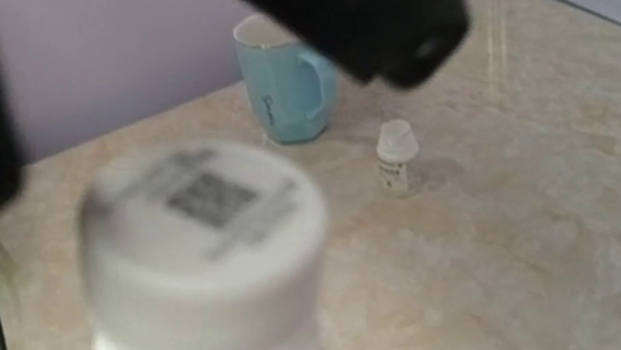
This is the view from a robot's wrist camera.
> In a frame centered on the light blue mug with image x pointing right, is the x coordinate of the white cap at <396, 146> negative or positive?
positive
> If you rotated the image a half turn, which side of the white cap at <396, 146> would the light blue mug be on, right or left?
right
